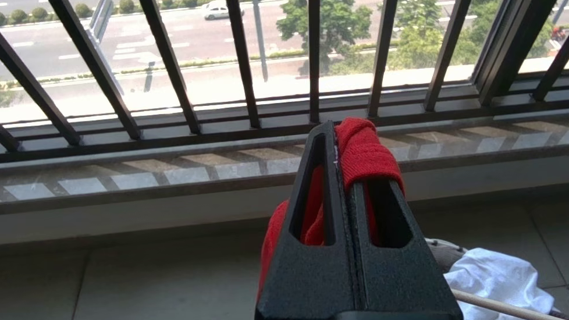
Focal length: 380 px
quick check: the surface at (x=259, y=85) or the surface at (x=152, y=309) closer to cam? Answer: the surface at (x=259, y=85)
Which of the two, the surface at (x=54, y=59) or the surface at (x=138, y=255), is further from the camera? Answer: the surface at (x=138, y=255)
Let me know the depth of the surface at (x=472, y=178). Give it in centimeters. Answer: 94.1 cm
For this image, determine the depth of the surface at (x=496, y=182). Give it in centimeters. Answer: 96.3 cm
What distance is the surface at (x=161, y=96) from the camera at? Give it in centimeters. Answer: 82.2 cm
